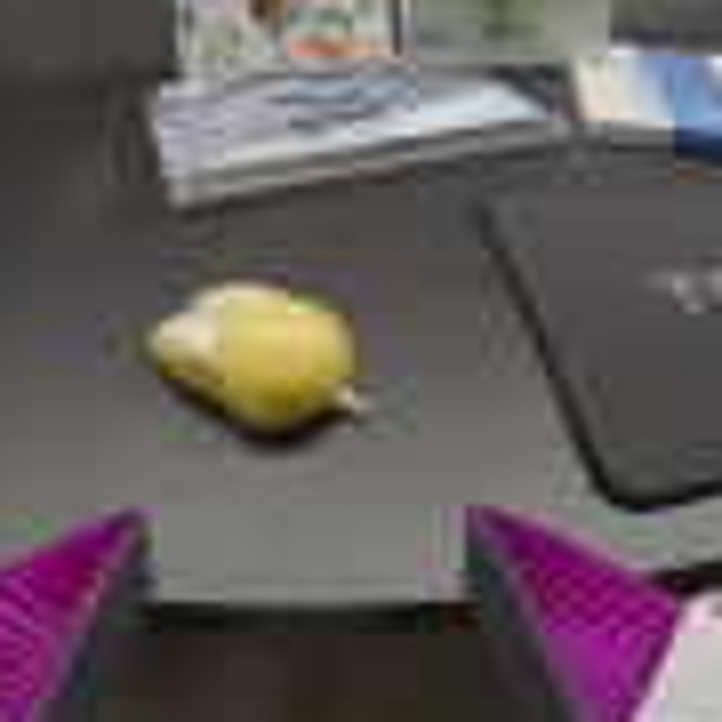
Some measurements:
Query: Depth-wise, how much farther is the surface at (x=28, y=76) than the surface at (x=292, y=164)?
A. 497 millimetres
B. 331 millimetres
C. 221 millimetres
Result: C
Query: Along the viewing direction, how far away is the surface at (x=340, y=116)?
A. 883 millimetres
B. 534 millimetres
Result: B
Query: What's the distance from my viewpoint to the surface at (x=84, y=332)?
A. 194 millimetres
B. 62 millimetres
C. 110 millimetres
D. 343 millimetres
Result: D
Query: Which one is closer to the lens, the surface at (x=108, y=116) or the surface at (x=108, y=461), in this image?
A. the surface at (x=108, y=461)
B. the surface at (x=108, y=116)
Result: A
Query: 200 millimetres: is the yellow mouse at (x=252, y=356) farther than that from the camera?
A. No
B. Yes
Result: B
